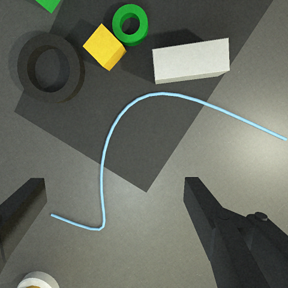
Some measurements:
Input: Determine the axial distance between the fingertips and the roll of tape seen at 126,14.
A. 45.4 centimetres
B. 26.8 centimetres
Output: B
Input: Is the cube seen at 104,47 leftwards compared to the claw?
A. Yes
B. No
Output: A
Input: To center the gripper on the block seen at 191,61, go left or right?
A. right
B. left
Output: A
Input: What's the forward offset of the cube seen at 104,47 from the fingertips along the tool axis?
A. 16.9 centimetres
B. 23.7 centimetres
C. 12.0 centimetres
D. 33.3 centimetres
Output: B
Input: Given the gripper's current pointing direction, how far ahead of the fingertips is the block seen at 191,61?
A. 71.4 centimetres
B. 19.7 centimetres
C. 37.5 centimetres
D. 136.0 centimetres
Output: B
